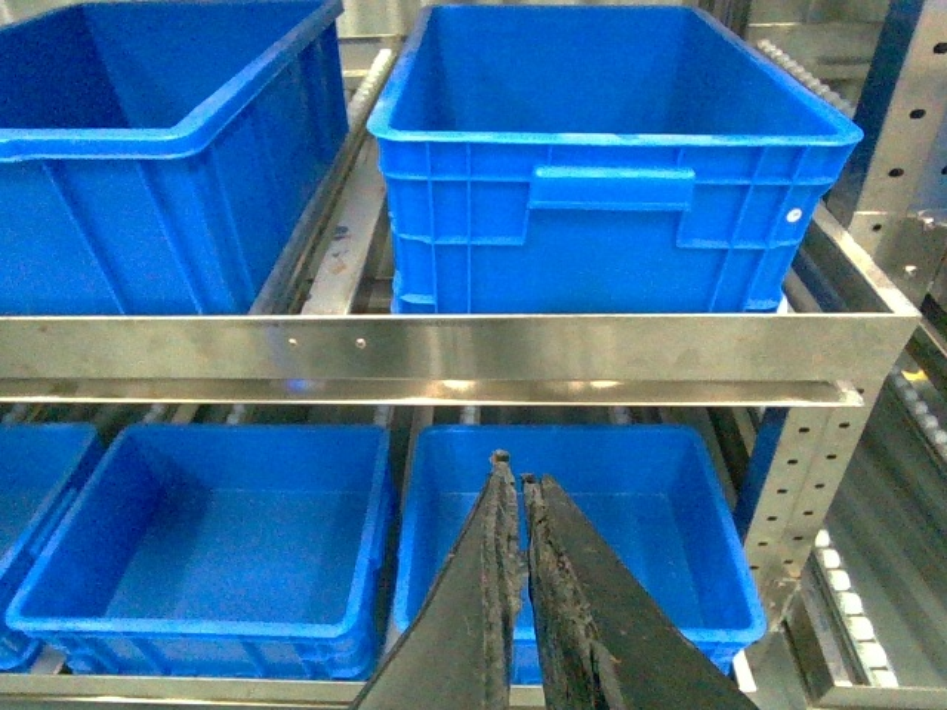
In the end effector's frame, where vertically is the blue plastic bin located at [172, 132] compared with the gripper's line of pointing?
Answer:
Up 5 mm.
What's the lateral misalignment of the blue plastic bin located at [172, 132] relative to the jaws?
A. right 215 mm
B. left 215 mm
Answer:
B
Along the approach axis only, how far from the fingertips to the blue plastic bin located at [172, 132]?
A. 346 mm
B. 95 mm
C. 181 mm
D. 660 mm
Answer:
A
